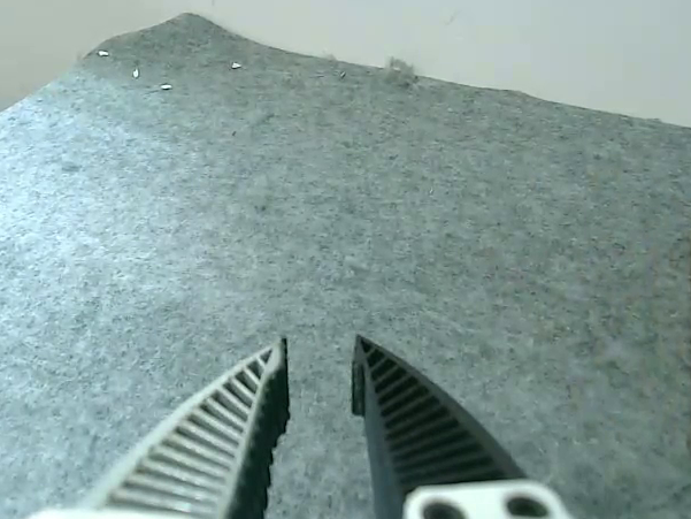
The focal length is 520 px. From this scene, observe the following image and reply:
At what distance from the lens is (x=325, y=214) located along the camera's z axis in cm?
36.2

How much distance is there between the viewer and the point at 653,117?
0.437 metres

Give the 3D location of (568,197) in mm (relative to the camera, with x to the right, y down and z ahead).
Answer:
(158, -44, 369)

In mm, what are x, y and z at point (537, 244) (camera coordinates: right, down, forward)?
(124, -10, 335)

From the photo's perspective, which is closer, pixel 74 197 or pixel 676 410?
pixel 676 410

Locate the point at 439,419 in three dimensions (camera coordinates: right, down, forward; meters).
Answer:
(0.019, 0.031, 0.101)

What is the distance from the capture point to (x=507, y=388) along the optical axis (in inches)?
10.22

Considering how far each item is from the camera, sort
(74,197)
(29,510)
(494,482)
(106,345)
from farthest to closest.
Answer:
(74,197), (106,345), (29,510), (494,482)

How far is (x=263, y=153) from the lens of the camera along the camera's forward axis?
16.54 inches

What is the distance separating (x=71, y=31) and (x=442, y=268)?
0.665 meters

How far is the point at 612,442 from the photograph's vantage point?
23.7 cm

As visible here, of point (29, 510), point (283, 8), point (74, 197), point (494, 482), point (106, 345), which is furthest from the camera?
point (283, 8)

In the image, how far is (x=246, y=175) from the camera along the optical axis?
15.74 inches

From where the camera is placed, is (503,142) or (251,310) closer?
(251,310)

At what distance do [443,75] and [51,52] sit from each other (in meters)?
0.599

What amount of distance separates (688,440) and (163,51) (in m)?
0.571

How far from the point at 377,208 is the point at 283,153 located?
0.104m

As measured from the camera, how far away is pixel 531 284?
1.015 ft

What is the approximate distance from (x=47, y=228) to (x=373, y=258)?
9.04 inches

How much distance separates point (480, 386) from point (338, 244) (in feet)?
0.427

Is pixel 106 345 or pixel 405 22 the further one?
pixel 405 22

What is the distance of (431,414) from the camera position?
4.06 inches

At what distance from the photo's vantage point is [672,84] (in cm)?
41.5
